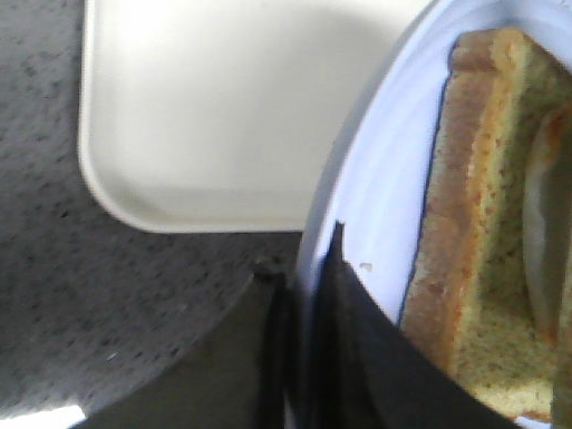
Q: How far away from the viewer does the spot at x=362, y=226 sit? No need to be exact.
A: 0.16 m
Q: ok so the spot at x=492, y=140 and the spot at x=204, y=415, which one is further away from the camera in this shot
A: The spot at x=492, y=140
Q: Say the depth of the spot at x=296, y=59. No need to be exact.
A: 0.28 m
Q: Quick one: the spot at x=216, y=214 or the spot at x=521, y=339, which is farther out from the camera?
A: The spot at x=216, y=214
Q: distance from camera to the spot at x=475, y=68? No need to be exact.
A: 0.16 m
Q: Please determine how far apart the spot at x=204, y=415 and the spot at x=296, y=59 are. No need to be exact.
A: 0.24 m
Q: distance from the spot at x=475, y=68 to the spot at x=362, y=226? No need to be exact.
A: 0.06 m
